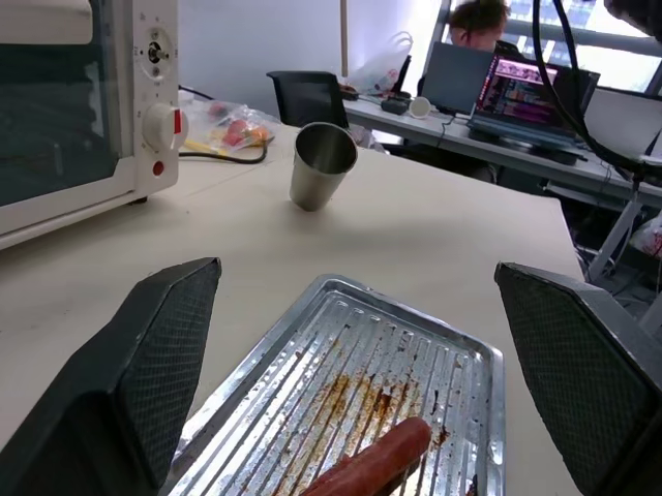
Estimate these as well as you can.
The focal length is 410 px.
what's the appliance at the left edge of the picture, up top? a white toaster oven
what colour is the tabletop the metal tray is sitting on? cream or off-white
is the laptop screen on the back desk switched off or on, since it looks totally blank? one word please on
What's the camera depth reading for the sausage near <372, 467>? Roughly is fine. 19 cm
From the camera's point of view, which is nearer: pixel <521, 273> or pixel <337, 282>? pixel <521, 273>
